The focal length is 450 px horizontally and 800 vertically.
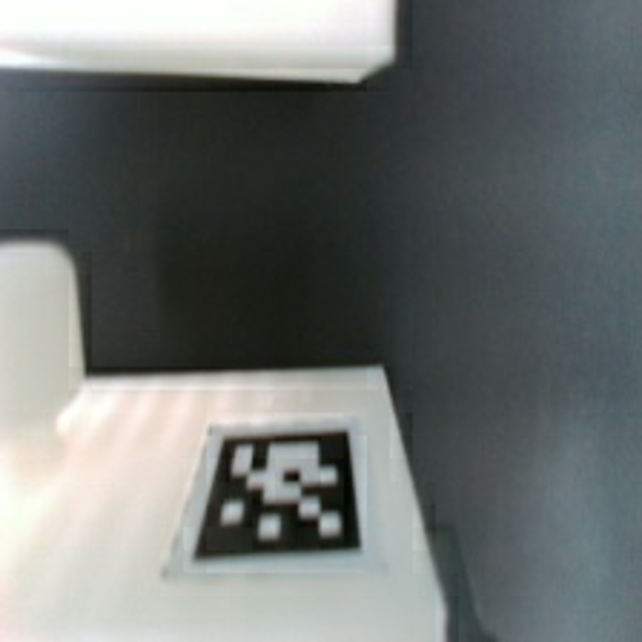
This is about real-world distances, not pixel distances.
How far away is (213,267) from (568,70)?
68 millimetres

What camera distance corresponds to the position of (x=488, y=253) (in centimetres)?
8.7

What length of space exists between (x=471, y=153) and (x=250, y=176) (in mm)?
41

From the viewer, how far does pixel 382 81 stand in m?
0.082

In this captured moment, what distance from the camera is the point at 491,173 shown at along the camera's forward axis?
84 millimetres

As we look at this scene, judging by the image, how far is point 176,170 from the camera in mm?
84

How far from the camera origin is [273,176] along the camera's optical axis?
84mm

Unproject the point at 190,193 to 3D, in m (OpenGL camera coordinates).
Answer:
(-0.025, 0.013, -0.085)

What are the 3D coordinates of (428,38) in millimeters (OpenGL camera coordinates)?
(18, 28, -81)

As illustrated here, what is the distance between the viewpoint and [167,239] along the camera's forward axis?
86 millimetres

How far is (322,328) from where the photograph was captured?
0.290ft

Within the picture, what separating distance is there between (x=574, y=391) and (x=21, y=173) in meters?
0.109

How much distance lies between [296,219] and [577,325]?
56 mm

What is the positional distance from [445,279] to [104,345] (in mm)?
67

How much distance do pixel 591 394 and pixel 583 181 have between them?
0.024 metres

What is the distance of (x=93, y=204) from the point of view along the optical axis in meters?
0.085

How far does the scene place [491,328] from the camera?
8.9 cm

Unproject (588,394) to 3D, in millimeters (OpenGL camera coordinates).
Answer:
(53, -9, -91)
